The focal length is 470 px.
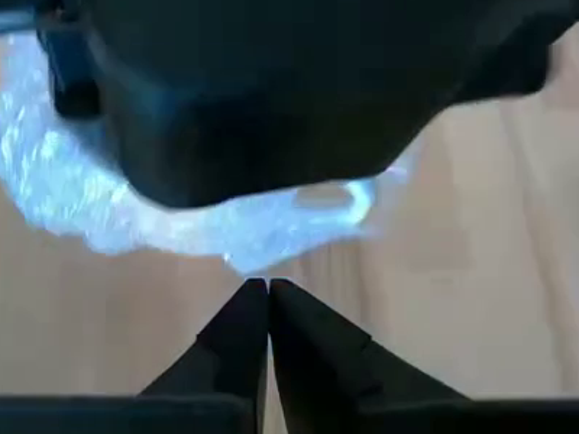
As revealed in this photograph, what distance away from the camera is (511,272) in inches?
10.09

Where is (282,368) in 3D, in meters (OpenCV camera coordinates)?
(-0.002, 0.029, 0.091)

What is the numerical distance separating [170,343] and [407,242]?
0.130 metres

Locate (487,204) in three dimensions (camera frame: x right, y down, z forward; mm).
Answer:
(105, -7, 268)

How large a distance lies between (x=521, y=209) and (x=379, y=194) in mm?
78

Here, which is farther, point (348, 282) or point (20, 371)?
point (348, 282)

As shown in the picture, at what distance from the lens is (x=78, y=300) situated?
0.209 metres

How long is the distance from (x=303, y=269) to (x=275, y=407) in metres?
0.065

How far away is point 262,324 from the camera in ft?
0.265

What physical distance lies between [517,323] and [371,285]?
74mm

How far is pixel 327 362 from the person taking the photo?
6.8 cm

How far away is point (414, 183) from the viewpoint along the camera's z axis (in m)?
0.265

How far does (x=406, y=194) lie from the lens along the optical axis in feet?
0.857

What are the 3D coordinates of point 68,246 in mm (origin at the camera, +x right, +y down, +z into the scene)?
(-108, 15, 217)

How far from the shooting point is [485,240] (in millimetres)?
260

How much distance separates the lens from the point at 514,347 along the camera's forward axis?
0.242m

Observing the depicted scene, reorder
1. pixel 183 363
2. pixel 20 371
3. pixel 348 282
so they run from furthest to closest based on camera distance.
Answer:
1. pixel 348 282
2. pixel 20 371
3. pixel 183 363

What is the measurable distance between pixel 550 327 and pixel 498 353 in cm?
3.2

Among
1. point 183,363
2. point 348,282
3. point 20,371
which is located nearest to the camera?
point 183,363

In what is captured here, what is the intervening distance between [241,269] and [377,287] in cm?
6.8

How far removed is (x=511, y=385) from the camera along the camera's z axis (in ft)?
0.774

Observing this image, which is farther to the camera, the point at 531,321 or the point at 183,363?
the point at 531,321

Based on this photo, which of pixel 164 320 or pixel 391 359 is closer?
pixel 391 359
